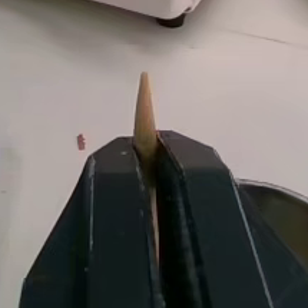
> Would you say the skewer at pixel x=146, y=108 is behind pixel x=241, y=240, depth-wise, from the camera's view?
Yes.
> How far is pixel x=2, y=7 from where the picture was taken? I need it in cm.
37 cm.
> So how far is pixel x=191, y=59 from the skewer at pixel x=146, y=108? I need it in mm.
238 mm.
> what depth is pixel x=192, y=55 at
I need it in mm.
333 mm.
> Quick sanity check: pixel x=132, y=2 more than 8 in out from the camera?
Yes.
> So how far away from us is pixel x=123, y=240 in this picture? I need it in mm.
67 mm.
